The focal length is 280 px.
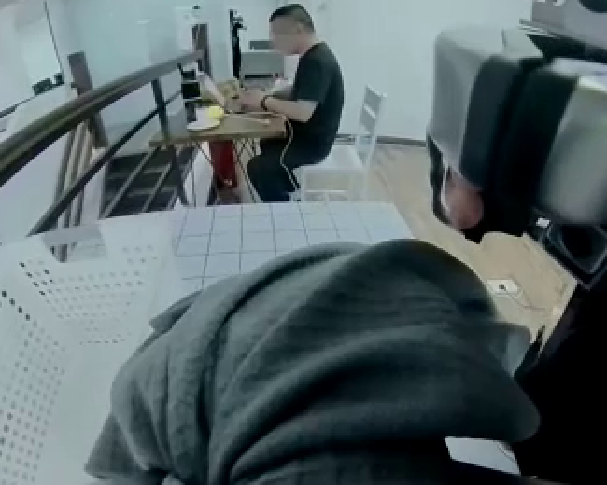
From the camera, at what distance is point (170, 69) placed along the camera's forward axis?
1.642 metres

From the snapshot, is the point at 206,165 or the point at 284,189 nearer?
the point at 284,189

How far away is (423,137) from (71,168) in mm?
3981

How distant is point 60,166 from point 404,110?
370.9 centimetres

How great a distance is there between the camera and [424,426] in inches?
2.81

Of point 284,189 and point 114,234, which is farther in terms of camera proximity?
point 284,189

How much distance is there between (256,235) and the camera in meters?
0.619

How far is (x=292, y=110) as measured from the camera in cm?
143.8

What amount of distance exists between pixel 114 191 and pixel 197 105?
2.264 meters

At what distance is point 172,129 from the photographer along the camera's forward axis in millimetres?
1348

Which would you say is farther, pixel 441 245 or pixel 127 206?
pixel 127 206

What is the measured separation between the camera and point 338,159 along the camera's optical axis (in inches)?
72.58

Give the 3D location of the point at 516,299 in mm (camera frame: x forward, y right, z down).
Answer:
(1511, 1334, 286)

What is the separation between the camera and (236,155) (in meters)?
2.385

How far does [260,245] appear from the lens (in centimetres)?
59.4

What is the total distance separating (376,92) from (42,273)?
5.759 ft

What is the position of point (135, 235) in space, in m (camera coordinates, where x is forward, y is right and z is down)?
(0.266, -0.169, -0.013)

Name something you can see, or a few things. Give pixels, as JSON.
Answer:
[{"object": "basket wall", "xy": [2, 377]}]
